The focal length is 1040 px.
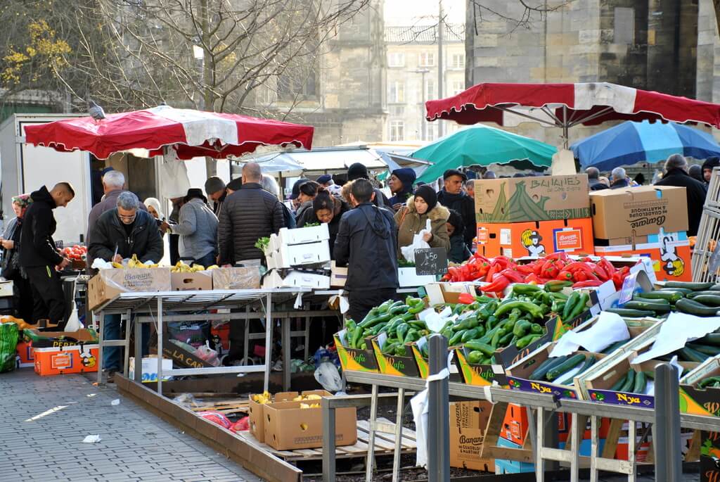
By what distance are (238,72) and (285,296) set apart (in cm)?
2146

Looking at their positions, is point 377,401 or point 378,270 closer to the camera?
point 377,401

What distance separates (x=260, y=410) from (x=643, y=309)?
10.2 feet

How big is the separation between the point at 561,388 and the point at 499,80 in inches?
949

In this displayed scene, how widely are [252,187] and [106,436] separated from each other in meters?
3.61

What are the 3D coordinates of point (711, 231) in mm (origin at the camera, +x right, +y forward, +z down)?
(3746, 11070, -97)

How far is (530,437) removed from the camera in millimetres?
5895

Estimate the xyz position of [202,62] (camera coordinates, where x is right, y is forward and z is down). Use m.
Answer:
(-3.15, 20.86, -3.58)

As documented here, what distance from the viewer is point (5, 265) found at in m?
13.7

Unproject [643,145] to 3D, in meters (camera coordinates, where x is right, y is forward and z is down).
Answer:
(4.97, 18.23, -1.68)

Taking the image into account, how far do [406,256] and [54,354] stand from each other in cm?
407

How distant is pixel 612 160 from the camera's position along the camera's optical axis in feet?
60.8

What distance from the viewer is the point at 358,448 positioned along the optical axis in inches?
290

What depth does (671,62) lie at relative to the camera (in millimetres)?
28219

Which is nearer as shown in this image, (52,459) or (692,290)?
(692,290)

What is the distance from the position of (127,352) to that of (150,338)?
5.16 ft

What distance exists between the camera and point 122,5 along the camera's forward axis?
63.9 ft

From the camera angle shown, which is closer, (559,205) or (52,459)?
(52,459)

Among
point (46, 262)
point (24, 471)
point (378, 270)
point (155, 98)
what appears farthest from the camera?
point (155, 98)

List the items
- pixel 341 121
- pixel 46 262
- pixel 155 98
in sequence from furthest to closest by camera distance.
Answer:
pixel 341 121
pixel 155 98
pixel 46 262

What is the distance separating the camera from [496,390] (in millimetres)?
5199

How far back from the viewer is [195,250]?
39.4 feet

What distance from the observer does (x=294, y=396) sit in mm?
8242
